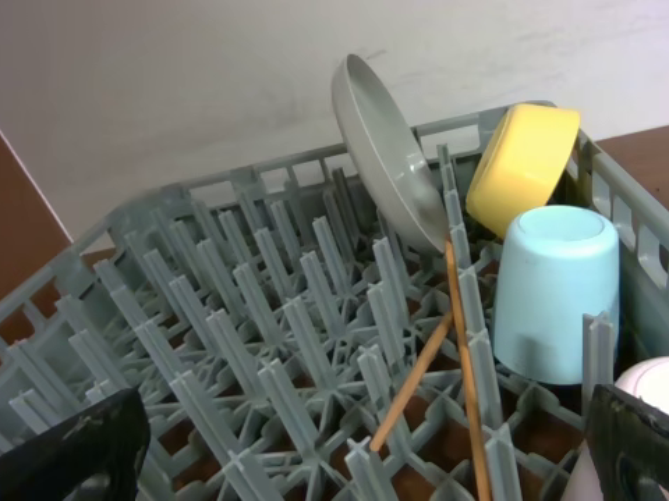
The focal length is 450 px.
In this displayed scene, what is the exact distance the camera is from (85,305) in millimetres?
455

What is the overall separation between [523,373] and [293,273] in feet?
0.847

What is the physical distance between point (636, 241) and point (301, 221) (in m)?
0.337

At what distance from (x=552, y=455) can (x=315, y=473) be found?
0.130m

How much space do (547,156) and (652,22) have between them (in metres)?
0.335

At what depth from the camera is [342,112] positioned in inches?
12.35

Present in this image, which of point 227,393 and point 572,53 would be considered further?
point 572,53

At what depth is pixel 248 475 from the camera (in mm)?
196

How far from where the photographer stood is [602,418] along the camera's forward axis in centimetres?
8.5

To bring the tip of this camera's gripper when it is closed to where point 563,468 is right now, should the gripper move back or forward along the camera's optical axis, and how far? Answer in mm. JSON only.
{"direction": "forward", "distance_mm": 112}

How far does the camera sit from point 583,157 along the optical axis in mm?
335

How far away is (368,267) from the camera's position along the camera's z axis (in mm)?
424

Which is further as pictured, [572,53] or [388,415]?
[572,53]

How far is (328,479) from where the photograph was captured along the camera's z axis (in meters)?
0.259

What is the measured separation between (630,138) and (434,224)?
0.305m

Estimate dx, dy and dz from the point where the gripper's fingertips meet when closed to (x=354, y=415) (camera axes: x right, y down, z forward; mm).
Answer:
(6, 70, 189)

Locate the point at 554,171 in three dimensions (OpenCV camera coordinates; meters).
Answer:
(0.152, -0.055, 0.301)

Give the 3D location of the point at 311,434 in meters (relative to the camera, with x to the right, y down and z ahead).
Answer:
(-0.013, 0.105, 0.259)

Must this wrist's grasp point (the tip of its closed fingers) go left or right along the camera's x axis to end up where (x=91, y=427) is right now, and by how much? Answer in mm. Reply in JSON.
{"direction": "left", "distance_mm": 48}

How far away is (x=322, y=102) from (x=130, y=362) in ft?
1.221

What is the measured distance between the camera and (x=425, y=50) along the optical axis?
53.0 centimetres

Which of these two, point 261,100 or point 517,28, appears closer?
point 517,28

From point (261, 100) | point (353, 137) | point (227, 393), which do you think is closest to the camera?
point (353, 137)

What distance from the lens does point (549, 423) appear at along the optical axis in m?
0.244

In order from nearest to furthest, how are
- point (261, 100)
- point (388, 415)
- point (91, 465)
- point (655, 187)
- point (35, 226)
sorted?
point (91, 465) → point (388, 415) → point (655, 187) → point (261, 100) → point (35, 226)

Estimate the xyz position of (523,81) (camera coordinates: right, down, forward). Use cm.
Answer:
(22.9, -20.6, 53.0)

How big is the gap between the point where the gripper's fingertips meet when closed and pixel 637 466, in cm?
5.1
